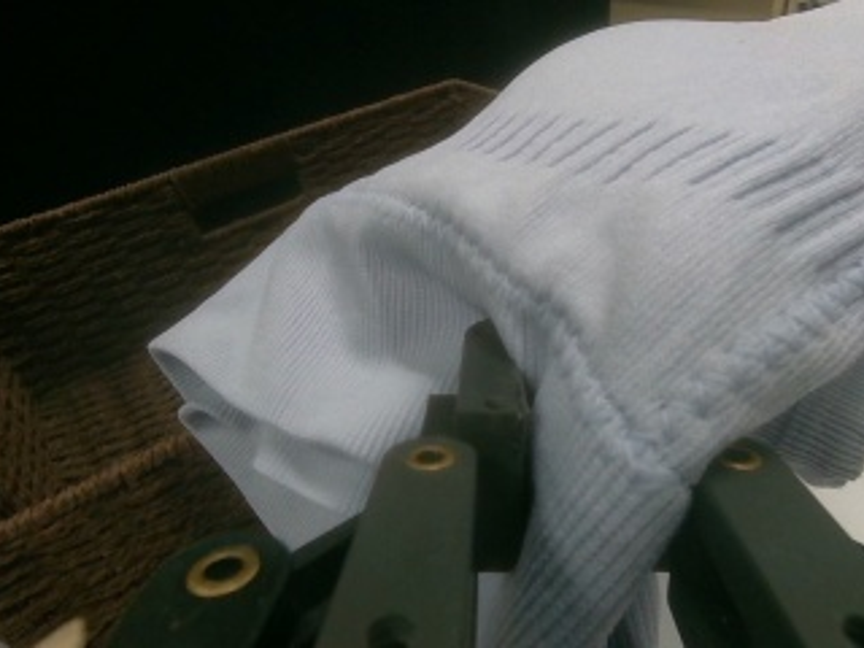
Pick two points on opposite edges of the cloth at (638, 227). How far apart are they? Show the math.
Actual size ≈ 10.8 cm
Opposite edges: (519, 80), (841, 479)
Size in the image = sqrt((841 - 519)^2 + (479 - 80)^2) = 513 px
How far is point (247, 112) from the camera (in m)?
0.798
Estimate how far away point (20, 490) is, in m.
0.271
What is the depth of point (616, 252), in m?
0.084
